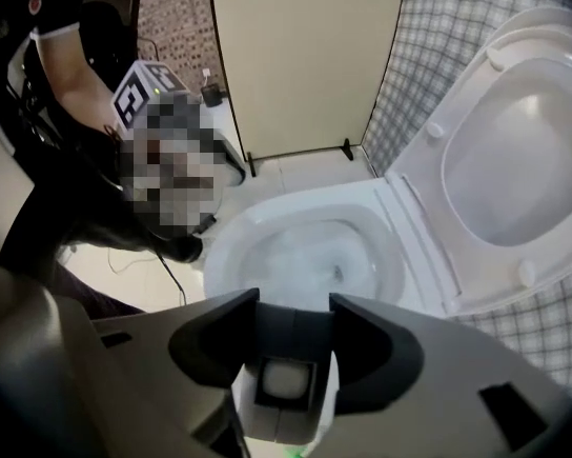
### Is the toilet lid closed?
No, it is raised.

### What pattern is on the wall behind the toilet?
The wall has a grey and white checked pattern.

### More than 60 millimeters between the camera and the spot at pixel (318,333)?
Yes

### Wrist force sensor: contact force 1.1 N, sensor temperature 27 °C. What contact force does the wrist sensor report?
The wrist sensor reports a contact force of 1.1 N.

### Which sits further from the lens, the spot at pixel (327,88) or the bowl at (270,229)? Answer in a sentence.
Of the bowl at (270,229) and the spot at pixel (327,88), the one farther from the camera is the spot at pixel (327,88).

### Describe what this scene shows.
A white toilet stands against a wall, with a pale panel beside it and a light tiled floor. On the left, a person's arm is near a device with a black-and-white square marker, part of which is pixelated. Dark gripper parts reach in from the bottom of the view.

